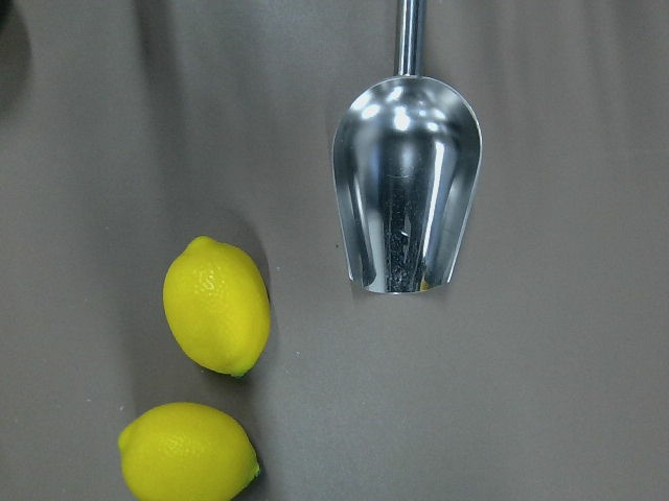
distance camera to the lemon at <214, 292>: 0.291 m
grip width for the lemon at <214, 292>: 0.070 m
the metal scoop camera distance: 0.309 m
